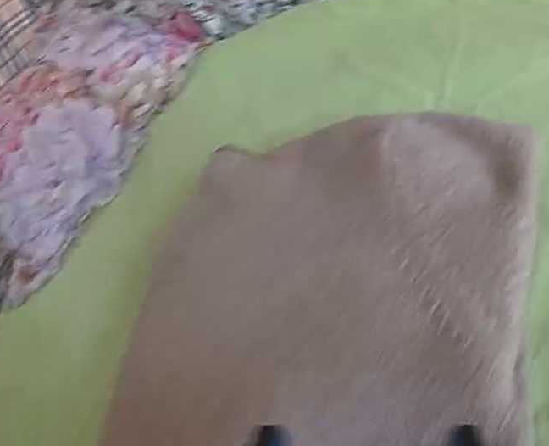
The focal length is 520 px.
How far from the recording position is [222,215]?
1.037 feet

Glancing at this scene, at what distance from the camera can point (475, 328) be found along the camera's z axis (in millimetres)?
175

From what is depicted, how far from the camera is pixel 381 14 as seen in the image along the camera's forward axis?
1.558 ft

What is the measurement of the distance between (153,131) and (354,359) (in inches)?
20.48

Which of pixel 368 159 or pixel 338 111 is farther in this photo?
pixel 338 111

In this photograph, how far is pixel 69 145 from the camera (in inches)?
24.39

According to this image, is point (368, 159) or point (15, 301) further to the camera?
point (15, 301)

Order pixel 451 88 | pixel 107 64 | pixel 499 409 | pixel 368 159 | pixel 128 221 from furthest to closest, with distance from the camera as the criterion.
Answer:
pixel 107 64 > pixel 128 221 > pixel 451 88 > pixel 368 159 > pixel 499 409

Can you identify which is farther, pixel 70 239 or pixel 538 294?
pixel 70 239

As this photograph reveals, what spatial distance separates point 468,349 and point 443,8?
0.362 metres

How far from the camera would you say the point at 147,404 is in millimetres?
249

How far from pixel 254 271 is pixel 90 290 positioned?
28.7 cm

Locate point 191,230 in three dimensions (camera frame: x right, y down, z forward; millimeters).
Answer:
(-53, 4, 333)

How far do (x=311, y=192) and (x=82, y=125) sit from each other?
45.3cm

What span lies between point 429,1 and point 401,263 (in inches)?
13.17

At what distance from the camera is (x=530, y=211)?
0.678ft

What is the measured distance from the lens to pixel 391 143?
10.80 inches

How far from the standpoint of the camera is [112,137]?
643mm

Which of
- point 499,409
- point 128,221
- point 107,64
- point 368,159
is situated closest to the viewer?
point 499,409

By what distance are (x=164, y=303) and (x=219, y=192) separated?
85 mm

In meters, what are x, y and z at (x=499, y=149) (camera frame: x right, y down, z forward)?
(0.109, -0.039, 0.241)

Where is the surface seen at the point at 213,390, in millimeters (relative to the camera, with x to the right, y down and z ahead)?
(-29, 74, 225)

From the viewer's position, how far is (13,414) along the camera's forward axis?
1.367 feet
